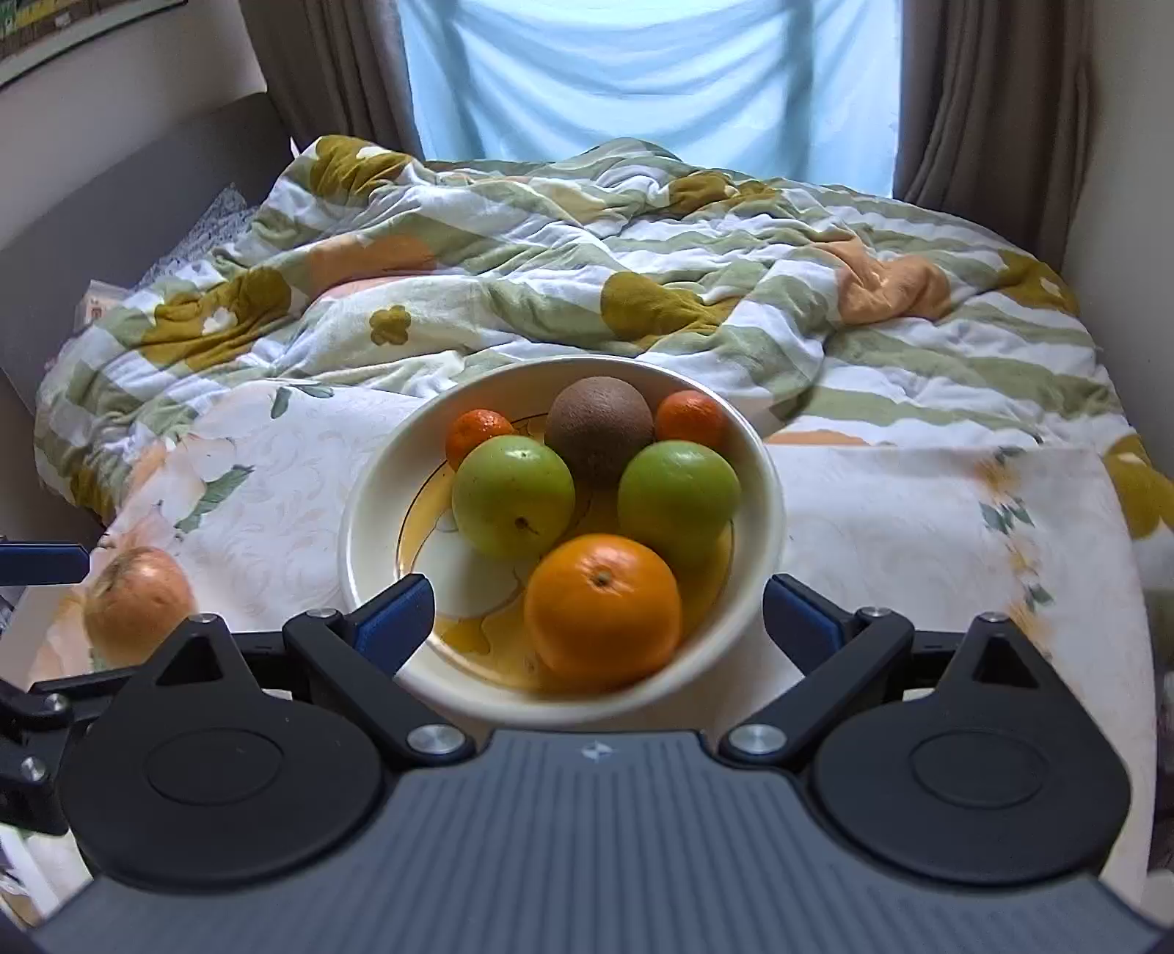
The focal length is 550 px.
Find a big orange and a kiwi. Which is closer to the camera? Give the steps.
Big orange: pixel (603, 610), depth: about 17.4 cm
Kiwi: pixel (599, 430), depth: about 24.7 cm
Depths: 17.4 < 24.7
Answer: big orange
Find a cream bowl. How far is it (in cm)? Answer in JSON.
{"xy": [366, 528], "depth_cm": 23.8}
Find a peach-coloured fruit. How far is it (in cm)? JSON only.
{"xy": [136, 601], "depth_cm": 18.4}
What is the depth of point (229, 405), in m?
0.37
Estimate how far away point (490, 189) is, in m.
0.84
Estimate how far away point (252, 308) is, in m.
0.82
